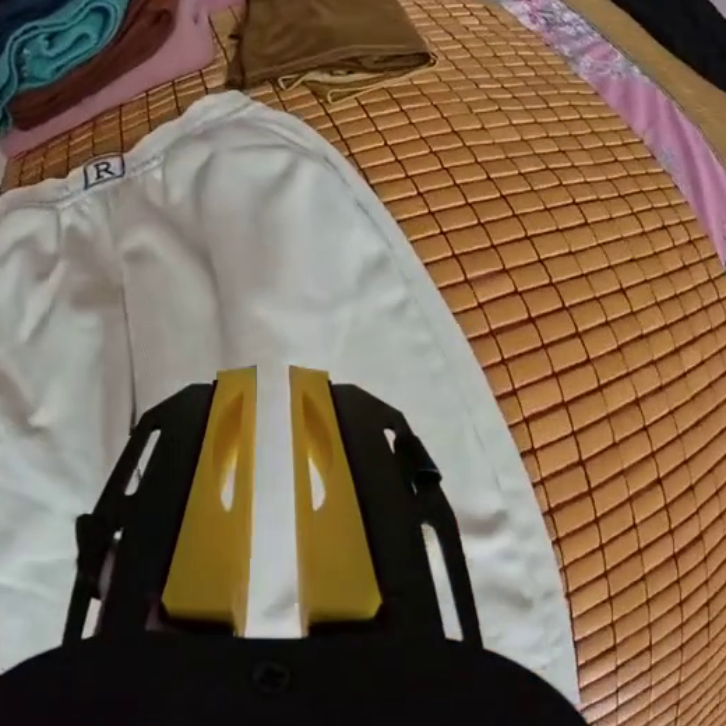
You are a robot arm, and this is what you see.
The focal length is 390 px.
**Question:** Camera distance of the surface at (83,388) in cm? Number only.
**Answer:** 27.8

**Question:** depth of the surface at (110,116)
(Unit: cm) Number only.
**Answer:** 38.0

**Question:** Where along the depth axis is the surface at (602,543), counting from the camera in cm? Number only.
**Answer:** 28.2

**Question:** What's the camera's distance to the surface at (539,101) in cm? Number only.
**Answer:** 41.5

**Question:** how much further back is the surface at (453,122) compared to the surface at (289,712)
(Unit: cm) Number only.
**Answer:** 35.0

